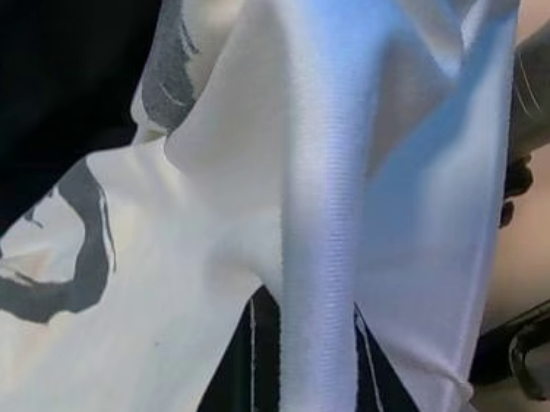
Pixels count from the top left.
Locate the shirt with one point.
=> 366,88
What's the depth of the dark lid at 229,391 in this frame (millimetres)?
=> not visible
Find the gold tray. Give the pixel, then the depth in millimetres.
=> can't see any gold tray
